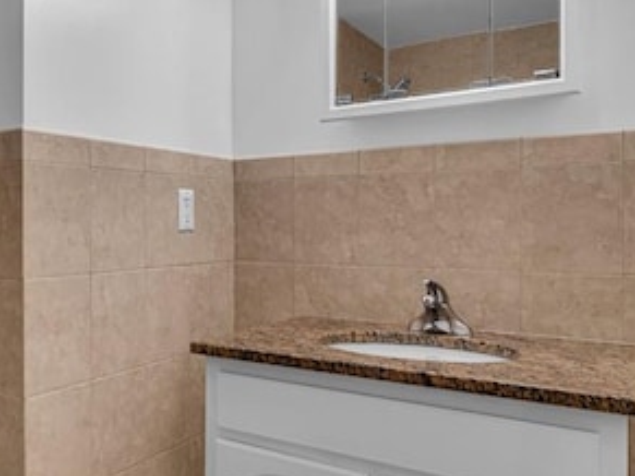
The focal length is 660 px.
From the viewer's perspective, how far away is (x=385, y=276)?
192 cm

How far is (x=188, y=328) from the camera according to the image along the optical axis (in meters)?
1.93

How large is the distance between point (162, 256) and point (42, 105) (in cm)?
56

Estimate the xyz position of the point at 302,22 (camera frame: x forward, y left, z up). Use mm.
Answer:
(2019, 57, 650)

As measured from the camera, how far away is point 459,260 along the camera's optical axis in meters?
1.84

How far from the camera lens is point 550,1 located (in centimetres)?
172

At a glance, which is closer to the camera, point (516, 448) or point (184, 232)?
point (516, 448)

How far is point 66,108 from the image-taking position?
4.88ft

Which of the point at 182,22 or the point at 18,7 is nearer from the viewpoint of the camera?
the point at 18,7

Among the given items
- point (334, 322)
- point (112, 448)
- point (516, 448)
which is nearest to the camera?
point (516, 448)

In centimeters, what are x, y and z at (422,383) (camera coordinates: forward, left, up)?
(131, -18, -27)

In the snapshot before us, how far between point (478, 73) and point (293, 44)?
563 mm

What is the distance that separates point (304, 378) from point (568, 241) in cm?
74

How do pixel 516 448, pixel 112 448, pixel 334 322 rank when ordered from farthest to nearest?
pixel 334 322
pixel 112 448
pixel 516 448

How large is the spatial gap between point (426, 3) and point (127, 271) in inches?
41.8

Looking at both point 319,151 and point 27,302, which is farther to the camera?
point 319,151

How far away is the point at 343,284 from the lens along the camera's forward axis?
6.45ft

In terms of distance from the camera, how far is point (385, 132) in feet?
6.25

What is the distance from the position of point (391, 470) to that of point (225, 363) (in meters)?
0.42

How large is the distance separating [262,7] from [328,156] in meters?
0.54

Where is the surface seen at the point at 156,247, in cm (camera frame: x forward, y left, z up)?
(178, 45, -3)

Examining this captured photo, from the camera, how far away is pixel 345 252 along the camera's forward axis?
6.42 feet

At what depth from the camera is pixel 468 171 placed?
1812 millimetres
